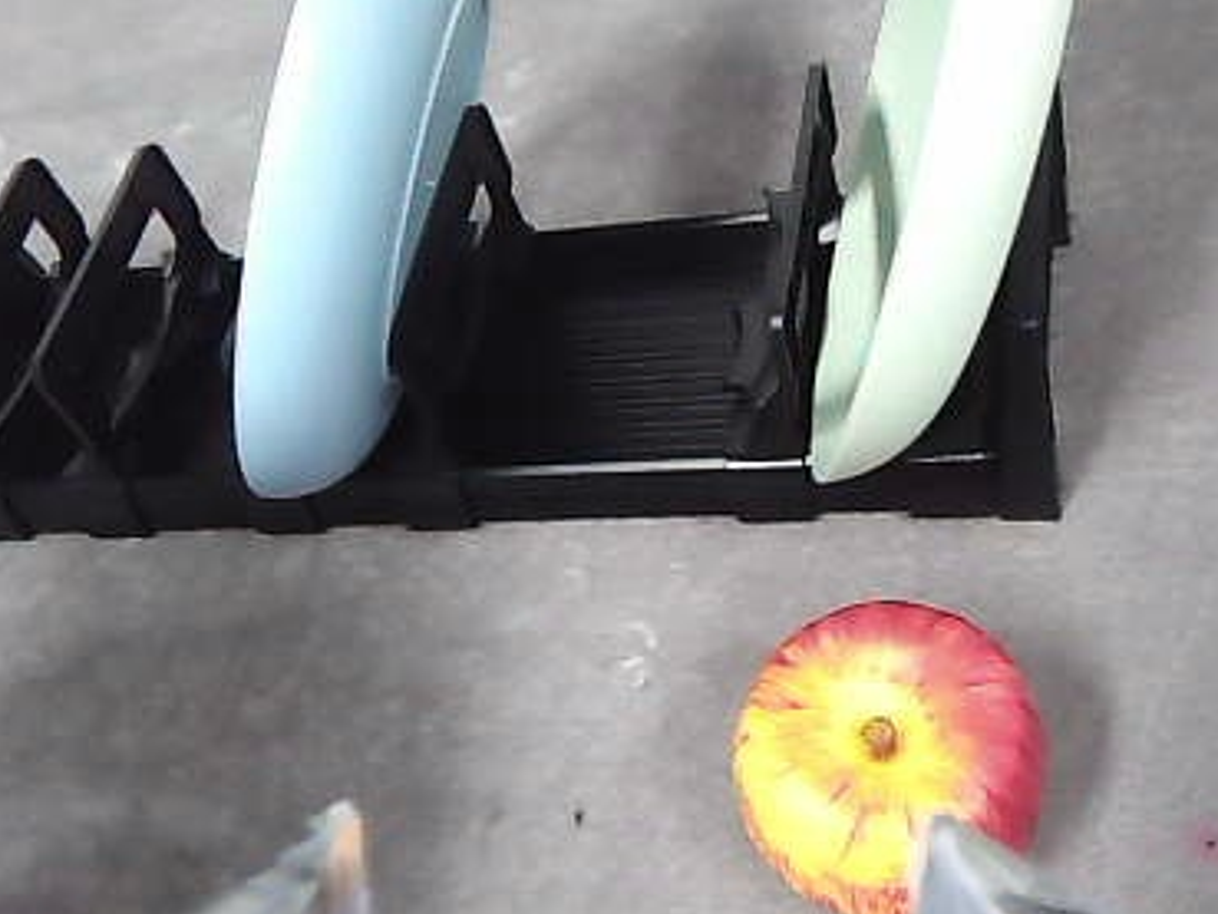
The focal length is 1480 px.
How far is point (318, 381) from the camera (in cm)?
37.3
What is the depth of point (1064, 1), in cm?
29.1
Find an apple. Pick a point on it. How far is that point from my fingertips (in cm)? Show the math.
Where the fingertips would meet: pixel (642, 860), depth ≈ 13.4 cm
Apple: pixel (892, 717), depth ≈ 32.2 cm
Forward = object depth − fingertip depth = 32.2 − 13.4 = 18.8 cm
Right of the fingertips ≈ 5.4 cm
Down from the fingertips ≈ 0.5 cm
Total distance = √(forward² + right² + down²) = √(18.8² + 5.4² + 0.5²) = 19.6 cm
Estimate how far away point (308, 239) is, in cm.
34.2
